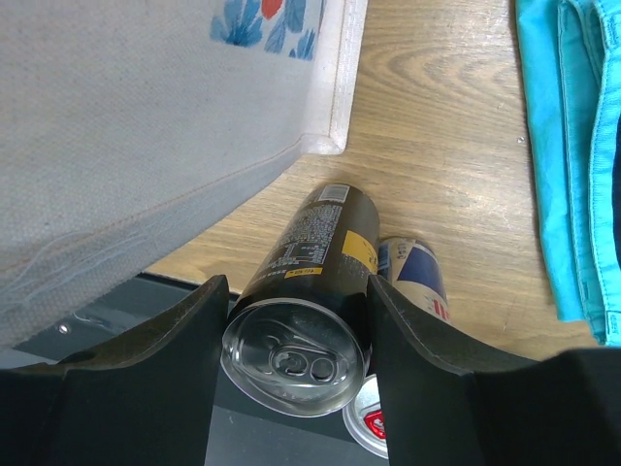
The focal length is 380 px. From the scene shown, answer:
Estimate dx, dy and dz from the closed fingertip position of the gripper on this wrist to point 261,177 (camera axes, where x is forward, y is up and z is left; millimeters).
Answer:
(35, 48, 19)

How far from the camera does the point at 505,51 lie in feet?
0.704

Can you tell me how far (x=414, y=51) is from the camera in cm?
22.4

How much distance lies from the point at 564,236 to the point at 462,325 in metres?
0.095

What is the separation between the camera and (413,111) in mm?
236

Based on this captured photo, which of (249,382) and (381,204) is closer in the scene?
(249,382)

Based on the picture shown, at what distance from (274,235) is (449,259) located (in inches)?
5.05

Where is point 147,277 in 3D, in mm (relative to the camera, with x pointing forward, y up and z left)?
(331, -37, 144)

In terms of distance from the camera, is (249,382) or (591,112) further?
(591,112)

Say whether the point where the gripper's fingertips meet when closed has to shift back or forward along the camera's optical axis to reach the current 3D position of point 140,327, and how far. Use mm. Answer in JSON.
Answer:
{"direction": "back", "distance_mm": 54}

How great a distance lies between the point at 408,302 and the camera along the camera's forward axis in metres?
0.112

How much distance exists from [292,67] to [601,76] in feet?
0.483

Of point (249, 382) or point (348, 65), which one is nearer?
point (249, 382)

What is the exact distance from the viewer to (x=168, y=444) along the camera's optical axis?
0.275 ft

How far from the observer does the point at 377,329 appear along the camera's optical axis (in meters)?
0.123

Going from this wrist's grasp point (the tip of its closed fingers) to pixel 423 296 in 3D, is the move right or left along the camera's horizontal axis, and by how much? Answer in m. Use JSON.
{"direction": "right", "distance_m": 0.062}

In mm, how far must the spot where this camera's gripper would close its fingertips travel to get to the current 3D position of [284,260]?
14

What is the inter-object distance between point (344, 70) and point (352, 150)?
0.050m

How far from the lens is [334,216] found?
0.655ft

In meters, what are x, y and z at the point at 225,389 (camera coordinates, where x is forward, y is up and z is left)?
(0.358, -0.146, 0.083)

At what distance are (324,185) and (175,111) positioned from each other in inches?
5.98

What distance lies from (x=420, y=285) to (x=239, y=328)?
0.107m

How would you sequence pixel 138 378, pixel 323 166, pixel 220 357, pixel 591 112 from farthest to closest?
pixel 323 166
pixel 591 112
pixel 220 357
pixel 138 378

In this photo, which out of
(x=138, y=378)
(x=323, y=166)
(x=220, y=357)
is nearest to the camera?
(x=138, y=378)

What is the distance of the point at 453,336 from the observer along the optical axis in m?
0.087

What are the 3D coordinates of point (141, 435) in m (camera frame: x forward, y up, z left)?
(0.071, -0.038, 0.033)

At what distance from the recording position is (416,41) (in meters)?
0.222
